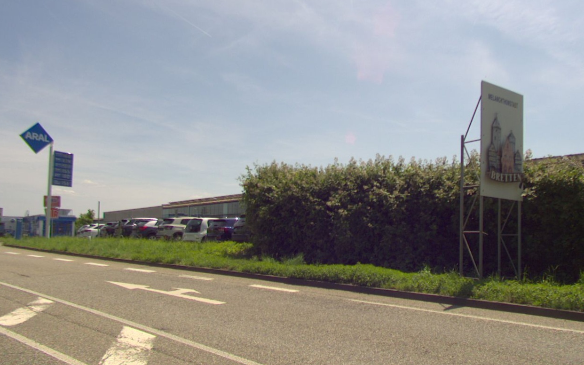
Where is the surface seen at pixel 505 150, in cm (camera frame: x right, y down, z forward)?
(449, -66, 963)

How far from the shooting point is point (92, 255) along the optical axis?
19776mm

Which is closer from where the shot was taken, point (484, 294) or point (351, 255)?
point (484, 294)

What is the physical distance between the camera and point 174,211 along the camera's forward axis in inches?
2298

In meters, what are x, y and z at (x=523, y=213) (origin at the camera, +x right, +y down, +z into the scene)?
(5.46, 0.70, 10.70)

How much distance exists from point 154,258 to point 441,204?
1133 centimetres

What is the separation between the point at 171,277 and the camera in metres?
13.4

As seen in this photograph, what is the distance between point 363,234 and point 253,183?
18.0 feet

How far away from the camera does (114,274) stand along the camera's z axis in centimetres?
1459

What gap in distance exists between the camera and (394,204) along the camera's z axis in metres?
12.0

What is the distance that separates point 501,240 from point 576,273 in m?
1.74

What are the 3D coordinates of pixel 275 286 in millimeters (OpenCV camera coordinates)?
(-381, 2395, 11035)

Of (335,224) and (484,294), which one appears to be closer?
(484,294)

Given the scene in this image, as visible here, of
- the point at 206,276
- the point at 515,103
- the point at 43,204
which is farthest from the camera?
the point at 43,204

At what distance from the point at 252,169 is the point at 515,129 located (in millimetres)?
9927

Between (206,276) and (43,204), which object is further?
(43,204)

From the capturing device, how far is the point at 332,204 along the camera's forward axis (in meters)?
13.9

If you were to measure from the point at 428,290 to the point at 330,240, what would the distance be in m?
5.19

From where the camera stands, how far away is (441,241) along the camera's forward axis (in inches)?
459

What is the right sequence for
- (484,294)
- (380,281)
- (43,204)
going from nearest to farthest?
(484,294) < (380,281) < (43,204)

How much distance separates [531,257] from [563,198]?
1.58 metres

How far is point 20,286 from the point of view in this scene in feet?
38.6

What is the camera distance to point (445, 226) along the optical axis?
1172cm
